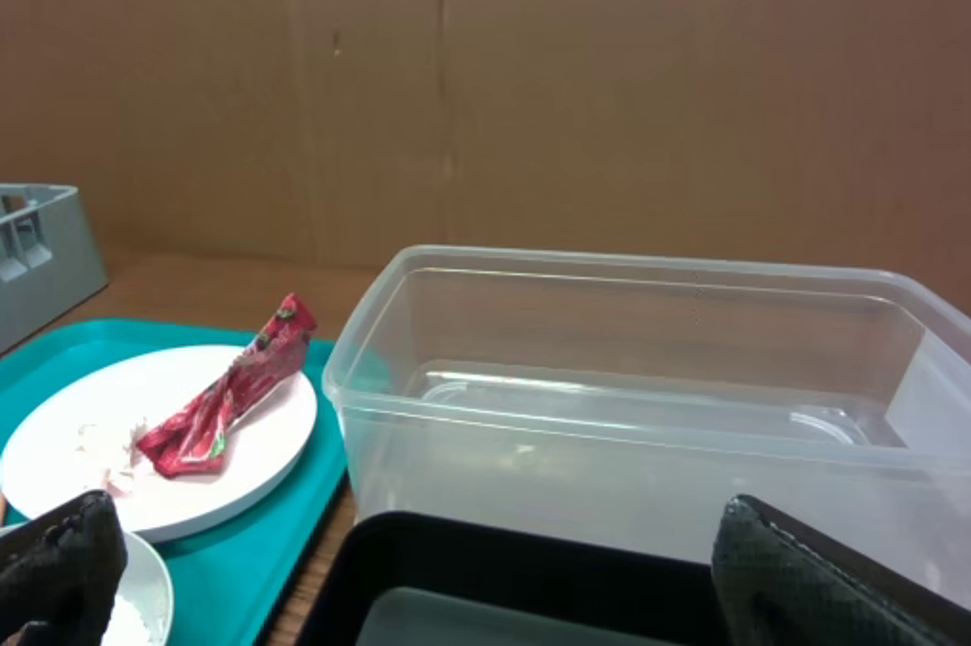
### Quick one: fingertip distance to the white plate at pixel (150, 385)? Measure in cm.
The white plate at pixel (150, 385) is 40.6 cm away.

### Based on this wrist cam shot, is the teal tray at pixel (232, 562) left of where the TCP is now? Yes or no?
yes

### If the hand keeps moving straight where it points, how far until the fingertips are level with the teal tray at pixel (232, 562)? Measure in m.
The teal tray at pixel (232, 562) is 0.160 m ahead.

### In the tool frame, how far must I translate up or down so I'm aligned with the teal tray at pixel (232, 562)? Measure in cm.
In the end effector's frame, the vertical correction needed to align with the teal tray at pixel (232, 562) is 18.4 cm down.

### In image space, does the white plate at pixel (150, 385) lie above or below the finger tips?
The white plate at pixel (150, 385) appears above the finger tips in the photo.

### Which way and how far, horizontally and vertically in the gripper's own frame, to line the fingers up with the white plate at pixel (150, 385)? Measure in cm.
The sideways and vertical offset from the gripper's axis to the white plate at pixel (150, 385) is 19.5 cm to the left and 17.3 cm down.

